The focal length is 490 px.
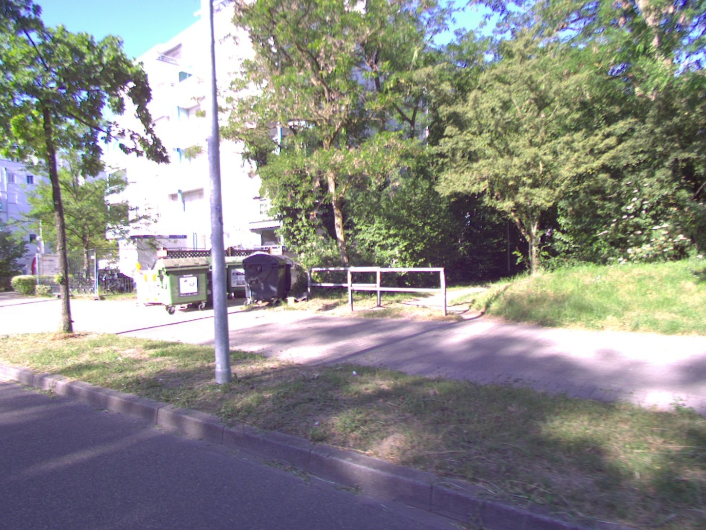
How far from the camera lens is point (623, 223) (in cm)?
1401

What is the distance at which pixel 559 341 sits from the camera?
720cm

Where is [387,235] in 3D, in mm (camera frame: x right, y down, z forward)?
(1088, -906, 15600)

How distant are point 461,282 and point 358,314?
395 inches

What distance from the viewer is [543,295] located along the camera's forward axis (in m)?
9.92

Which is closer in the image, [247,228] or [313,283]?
[313,283]

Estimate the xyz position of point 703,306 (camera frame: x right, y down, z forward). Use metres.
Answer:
(5.76, 0.67, 8.22)

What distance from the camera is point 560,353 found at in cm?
658

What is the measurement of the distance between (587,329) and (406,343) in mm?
3026

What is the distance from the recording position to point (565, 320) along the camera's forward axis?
8.64 metres

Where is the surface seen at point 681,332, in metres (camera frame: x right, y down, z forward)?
(4.87, 0.97, 7.41)

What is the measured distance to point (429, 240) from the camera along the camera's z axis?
54.8 ft

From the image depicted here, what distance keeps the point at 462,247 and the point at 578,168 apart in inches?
459

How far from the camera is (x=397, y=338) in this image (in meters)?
8.07

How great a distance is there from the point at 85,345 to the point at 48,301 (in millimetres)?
14038

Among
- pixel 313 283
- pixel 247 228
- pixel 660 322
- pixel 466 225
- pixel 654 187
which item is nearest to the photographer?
pixel 660 322

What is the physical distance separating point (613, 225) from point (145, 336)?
13164 millimetres

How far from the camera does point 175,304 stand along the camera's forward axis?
12779mm

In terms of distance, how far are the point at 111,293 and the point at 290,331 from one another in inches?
586

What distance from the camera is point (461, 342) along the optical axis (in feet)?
24.6

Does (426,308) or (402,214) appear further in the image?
(402,214)

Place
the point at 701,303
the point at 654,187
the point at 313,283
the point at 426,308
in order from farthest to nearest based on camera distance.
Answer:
the point at 313,283
the point at 654,187
the point at 426,308
the point at 701,303

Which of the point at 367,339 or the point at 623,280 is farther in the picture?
the point at 623,280
